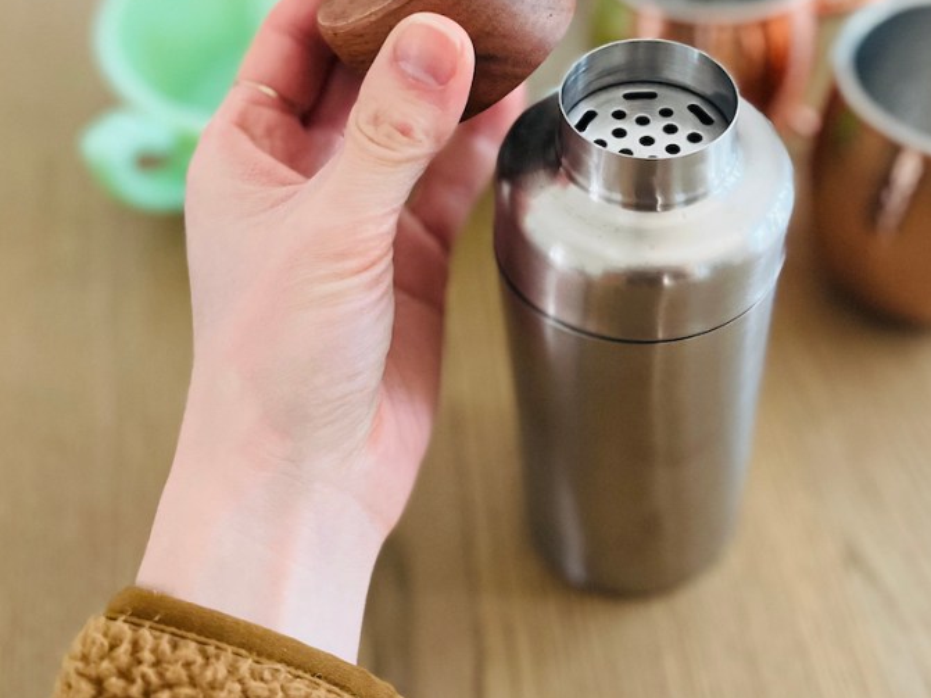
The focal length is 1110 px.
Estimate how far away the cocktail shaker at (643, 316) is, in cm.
41.2
